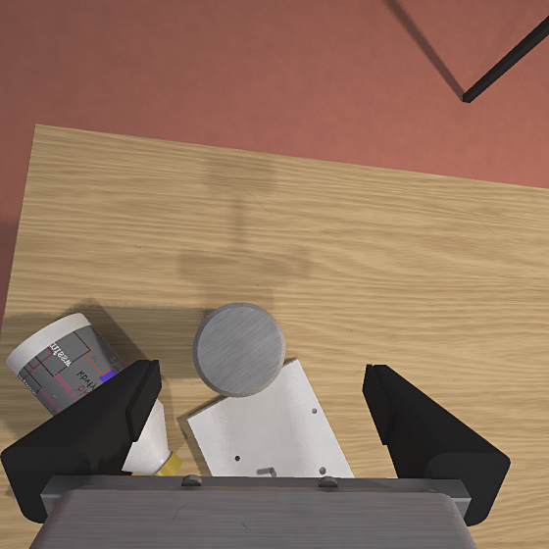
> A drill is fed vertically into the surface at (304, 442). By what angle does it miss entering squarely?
0°.
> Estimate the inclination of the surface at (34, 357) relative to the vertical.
82°.
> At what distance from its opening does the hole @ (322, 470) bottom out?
6 mm.
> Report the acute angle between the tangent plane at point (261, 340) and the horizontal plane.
0°.
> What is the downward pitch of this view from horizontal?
75°.
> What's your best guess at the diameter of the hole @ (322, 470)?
8 mm.
